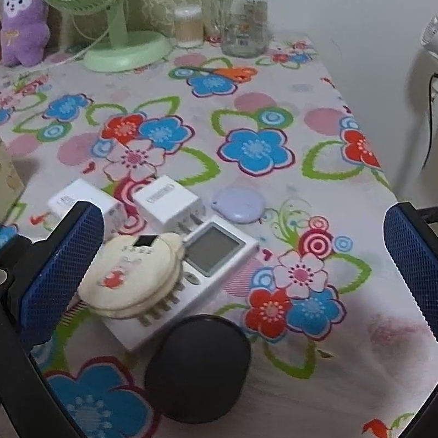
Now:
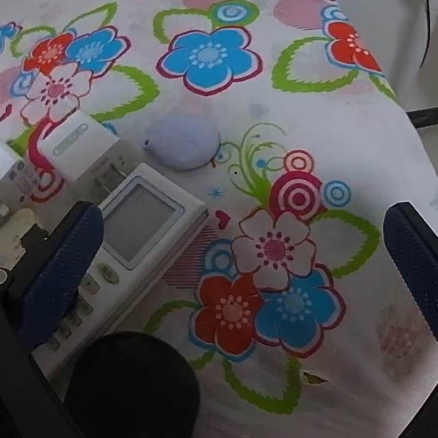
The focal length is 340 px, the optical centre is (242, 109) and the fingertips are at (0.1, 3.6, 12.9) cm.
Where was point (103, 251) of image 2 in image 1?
[187, 264]
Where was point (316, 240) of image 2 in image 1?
[328, 271]
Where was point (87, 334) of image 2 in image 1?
[173, 317]
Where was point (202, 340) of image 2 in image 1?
[249, 328]
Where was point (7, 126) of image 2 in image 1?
[92, 178]
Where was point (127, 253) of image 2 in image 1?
[205, 267]
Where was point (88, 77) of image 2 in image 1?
[162, 153]
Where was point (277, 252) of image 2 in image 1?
[302, 276]
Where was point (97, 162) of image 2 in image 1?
[181, 211]
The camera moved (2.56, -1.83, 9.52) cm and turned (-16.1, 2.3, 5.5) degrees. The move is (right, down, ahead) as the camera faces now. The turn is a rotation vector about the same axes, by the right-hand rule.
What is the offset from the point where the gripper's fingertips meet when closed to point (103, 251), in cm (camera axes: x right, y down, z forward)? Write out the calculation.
Same point in image 1: (187, 264)
Lens distortion: too large to triangulate
Depth ≈ 13.7 cm
Right of the camera ≈ -6.4 cm
Down from the camera ≈ 6.5 cm
Offset = (right, down, depth) − fingertips = (-6.4, 6.5, 13.7) − (0.1, 3.6, 12.9) = (-6.5, 2.9, 0.8) cm
Between the fingers? no
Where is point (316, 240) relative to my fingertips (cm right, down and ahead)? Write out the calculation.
Same point in image 1: (328, 271)
Lens distortion: too large to triangulate
Depth ≈ 15.5 cm
Right of the camera ≈ 3.6 cm
Down from the camera ≈ 6.4 cm
Offset = (right, down, depth) − fingertips = (3.6, 6.4, 15.5) − (0.1, 3.6, 12.9) = (3.5, 2.8, 2.6) cm
Between the fingers? no
